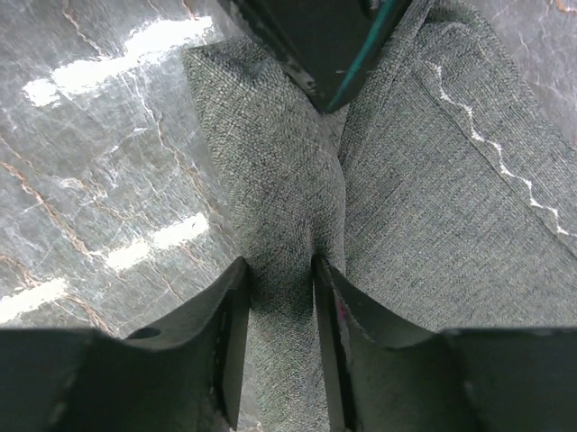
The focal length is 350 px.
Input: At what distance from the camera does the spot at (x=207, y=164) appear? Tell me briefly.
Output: It's about 14.5 cm away.
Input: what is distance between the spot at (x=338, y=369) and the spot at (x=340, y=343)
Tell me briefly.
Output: It's about 0.8 cm.
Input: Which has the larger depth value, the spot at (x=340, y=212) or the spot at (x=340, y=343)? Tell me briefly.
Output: The spot at (x=340, y=212) is farther.
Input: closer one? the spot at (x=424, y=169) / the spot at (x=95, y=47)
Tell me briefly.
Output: It's the spot at (x=95, y=47).
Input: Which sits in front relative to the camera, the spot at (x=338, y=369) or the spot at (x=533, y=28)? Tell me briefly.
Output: Should be the spot at (x=338, y=369).
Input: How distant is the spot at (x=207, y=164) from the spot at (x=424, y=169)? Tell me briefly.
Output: 9.2 cm or so.
